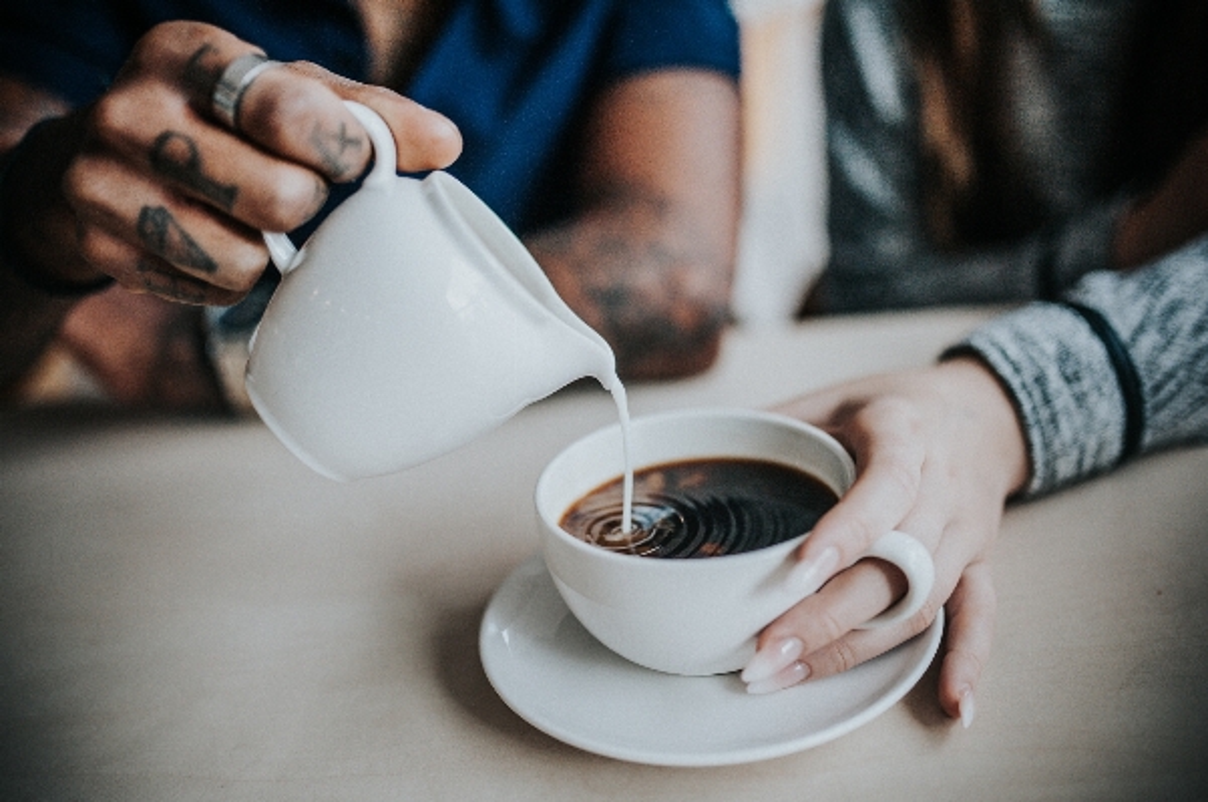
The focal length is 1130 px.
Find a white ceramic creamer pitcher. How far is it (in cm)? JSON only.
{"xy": [409, 328], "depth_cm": 33.3}
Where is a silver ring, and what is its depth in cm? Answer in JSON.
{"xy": [236, 87], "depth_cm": 34.7}
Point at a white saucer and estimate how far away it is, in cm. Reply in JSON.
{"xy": [664, 700], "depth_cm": 37.4}
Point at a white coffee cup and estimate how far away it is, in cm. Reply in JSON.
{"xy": [704, 585], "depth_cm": 35.4}
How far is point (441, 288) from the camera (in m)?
0.331
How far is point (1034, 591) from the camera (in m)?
0.422
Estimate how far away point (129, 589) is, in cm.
49.2
